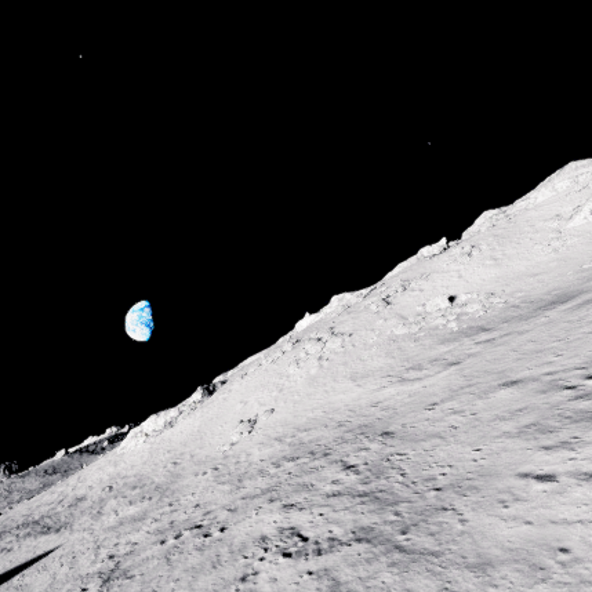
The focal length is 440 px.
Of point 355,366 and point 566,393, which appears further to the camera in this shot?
point 355,366

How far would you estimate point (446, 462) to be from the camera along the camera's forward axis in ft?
53.5

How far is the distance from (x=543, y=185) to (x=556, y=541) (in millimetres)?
70554

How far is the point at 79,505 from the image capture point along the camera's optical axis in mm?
44225

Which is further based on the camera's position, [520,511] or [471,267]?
[471,267]

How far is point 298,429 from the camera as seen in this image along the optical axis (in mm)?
33787

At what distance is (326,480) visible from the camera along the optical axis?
68.0ft

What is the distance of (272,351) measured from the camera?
6344 cm

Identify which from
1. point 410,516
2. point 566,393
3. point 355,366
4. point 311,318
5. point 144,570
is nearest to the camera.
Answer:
point 410,516

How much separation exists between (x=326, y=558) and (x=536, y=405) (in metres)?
9.58

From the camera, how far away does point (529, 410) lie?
16.6m

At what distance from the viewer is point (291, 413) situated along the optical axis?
38.3 meters

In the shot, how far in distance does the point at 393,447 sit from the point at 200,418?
1432 inches

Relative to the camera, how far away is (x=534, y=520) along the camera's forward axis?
11.3 metres

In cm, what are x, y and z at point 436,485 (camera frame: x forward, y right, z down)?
(1529, 494, 651)

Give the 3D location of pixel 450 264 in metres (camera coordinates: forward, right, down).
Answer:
(52.61, 19.31, -3.94)

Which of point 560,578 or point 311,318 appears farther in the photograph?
point 311,318

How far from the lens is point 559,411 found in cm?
1543

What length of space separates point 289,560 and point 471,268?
40420mm

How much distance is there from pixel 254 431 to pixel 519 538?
29.6 m

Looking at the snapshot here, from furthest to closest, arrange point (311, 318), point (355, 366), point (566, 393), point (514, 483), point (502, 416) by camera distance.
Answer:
point (311, 318)
point (355, 366)
point (502, 416)
point (566, 393)
point (514, 483)

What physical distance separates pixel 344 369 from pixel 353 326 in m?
9.48

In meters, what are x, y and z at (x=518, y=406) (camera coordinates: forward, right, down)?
(17.44, 9.14, 4.51)
